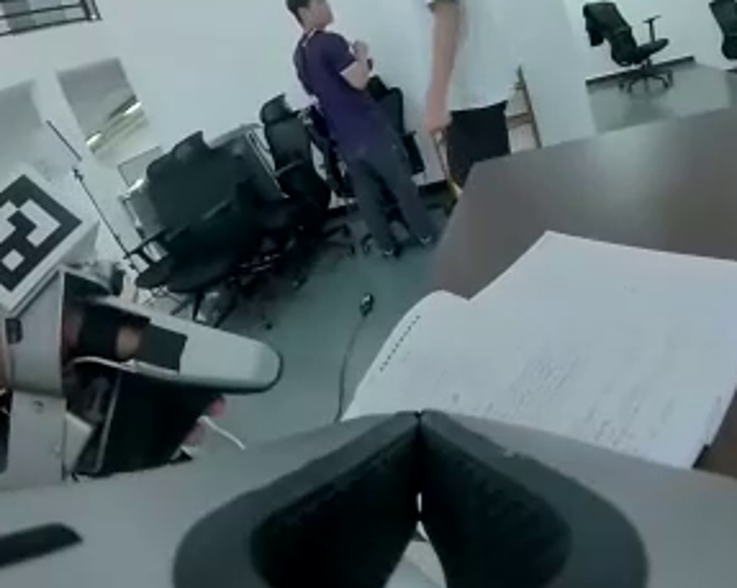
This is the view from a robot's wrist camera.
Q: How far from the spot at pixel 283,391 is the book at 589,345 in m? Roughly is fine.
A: roughly 1.6 m
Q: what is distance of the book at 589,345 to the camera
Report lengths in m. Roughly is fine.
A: 0.3 m from the camera.
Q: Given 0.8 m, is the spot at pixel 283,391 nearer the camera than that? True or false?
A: false
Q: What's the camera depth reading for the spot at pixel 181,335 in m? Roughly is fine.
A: It's roughly 0.2 m from the lens.
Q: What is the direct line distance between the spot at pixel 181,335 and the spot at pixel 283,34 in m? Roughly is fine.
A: Looks like 3.1 m.
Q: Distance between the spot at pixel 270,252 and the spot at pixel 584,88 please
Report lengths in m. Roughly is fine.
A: 2.6 m or so.
